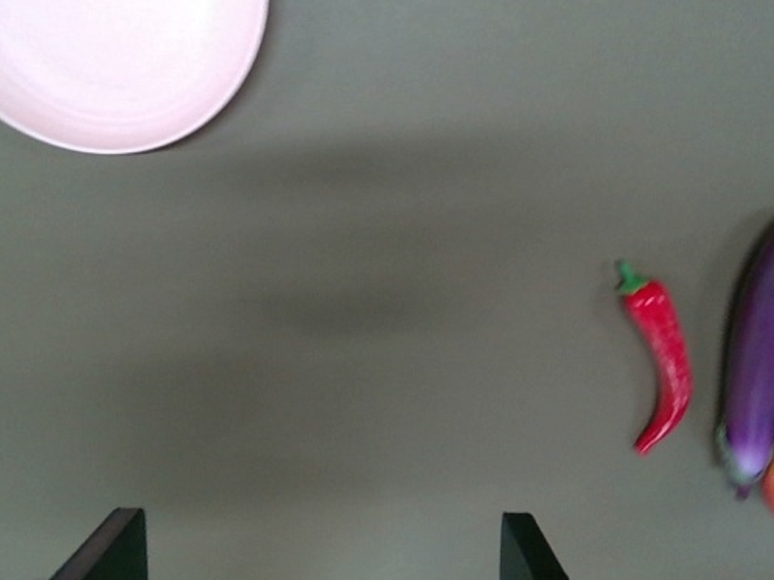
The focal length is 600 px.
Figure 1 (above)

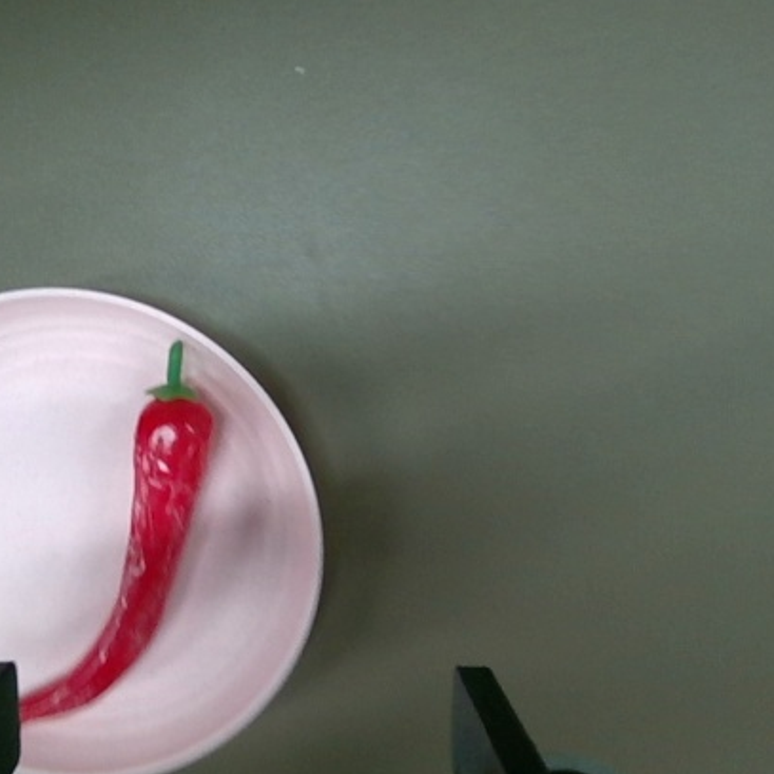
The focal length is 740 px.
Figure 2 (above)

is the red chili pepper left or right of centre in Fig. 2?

left

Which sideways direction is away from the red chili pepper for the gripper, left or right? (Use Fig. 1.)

left

